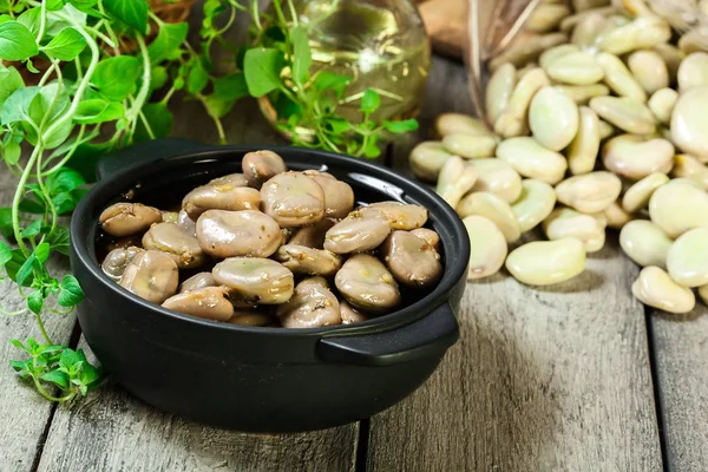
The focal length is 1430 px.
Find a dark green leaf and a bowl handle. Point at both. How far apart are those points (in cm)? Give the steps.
Dark green leaf: pixel (301, 54), depth ≈ 58.7 cm
Bowl handle: pixel (395, 341), depth ≈ 42.8 cm
Difference in the image plane ≈ 11.1 cm
Depth difference = 58.7 − 42.8 = 15.9 cm
Total distance = √(difference in the image plane² + depth difference²) = √(11.1² + 15.9²) = 19.4 cm
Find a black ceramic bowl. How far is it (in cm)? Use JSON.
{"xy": [259, 355], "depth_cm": 42.6}
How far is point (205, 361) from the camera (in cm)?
43.0
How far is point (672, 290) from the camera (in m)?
0.560
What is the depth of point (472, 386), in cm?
51.3
